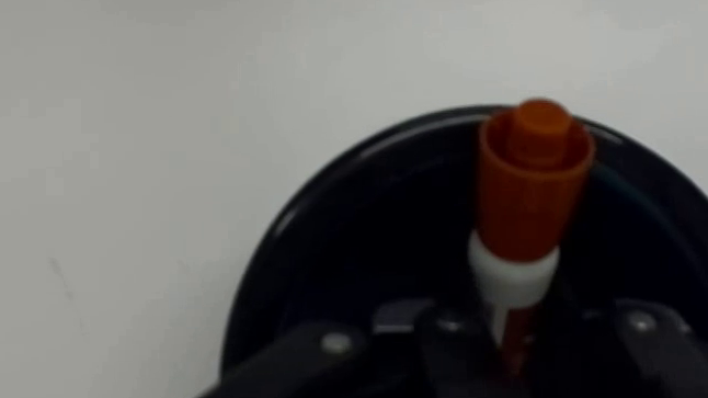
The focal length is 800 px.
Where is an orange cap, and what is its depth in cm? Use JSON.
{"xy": [536, 141], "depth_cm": 12.5}
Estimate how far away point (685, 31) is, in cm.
24.3
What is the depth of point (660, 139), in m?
0.24
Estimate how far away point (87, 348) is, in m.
0.23
